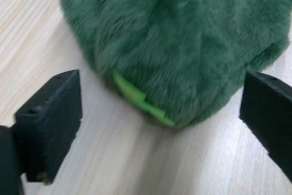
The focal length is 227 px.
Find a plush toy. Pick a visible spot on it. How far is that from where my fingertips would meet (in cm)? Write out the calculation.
Where the fingertips would meet: pixel (161, 84), depth ≈ 11.4 cm
Plush toy: pixel (181, 23), depth ≈ 12.7 cm
Ahead = object depth - fingertip depth = 12.7 - 11.4 = 1.3 cm
Right of the fingertips ≈ 1.3 cm
Down from the fingertips ≈ -3.4 cm
Distance = √(ahead² + right² + down²) = √(1.3² + 1.3² + (-3.4)²) = 3.9 cm
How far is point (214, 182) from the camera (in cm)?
14.3
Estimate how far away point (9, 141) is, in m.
0.06
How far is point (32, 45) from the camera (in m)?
0.19
